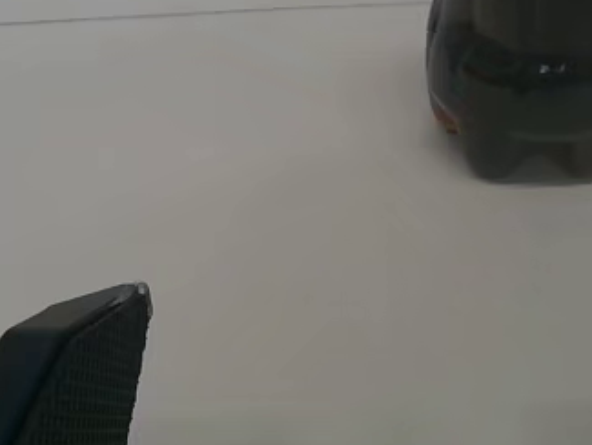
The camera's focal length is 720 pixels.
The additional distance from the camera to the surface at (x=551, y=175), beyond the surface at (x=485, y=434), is 65 millimetres.
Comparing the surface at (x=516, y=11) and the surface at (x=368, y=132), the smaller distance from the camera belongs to the surface at (x=516, y=11).
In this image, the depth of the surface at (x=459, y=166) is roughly 204 millimetres.
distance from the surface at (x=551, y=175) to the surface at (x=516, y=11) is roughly 49 millimetres
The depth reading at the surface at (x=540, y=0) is 165 millimetres.
